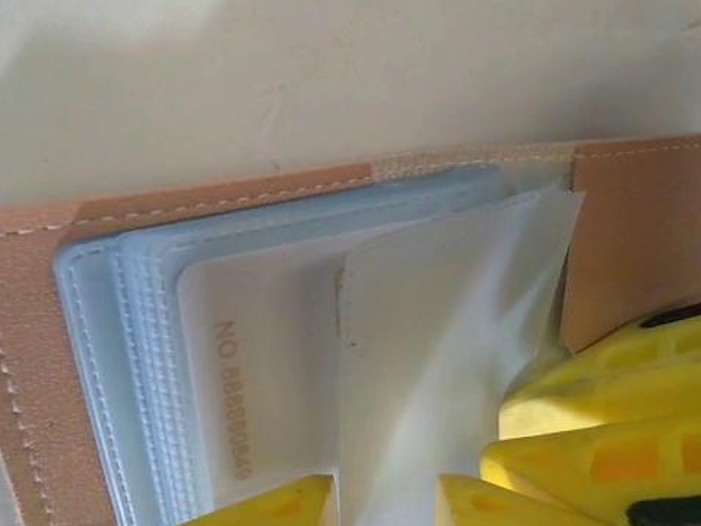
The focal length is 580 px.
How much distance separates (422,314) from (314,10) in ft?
0.16

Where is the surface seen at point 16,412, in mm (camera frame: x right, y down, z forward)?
(-46, 21, 80)

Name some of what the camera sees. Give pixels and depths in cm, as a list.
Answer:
- card holder (668,231): 12.2 cm

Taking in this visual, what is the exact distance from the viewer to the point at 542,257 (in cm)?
10.7

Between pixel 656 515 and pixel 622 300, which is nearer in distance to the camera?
pixel 656 515

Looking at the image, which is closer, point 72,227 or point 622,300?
point 72,227

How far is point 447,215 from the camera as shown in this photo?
92 millimetres

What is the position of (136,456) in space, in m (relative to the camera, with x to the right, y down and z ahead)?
(-0.031, 0.028, 0.083)

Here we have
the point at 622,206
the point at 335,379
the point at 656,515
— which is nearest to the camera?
the point at 656,515

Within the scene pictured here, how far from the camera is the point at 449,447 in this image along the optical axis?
110 millimetres

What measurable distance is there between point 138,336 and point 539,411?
0.253ft

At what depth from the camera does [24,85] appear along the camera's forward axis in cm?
7.0

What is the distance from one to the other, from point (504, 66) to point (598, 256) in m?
0.04

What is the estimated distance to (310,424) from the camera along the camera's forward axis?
91 mm

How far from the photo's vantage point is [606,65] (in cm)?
11.4

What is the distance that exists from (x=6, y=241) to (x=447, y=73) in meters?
0.07

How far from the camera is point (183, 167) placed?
8.2cm

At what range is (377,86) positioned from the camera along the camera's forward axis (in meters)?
0.09
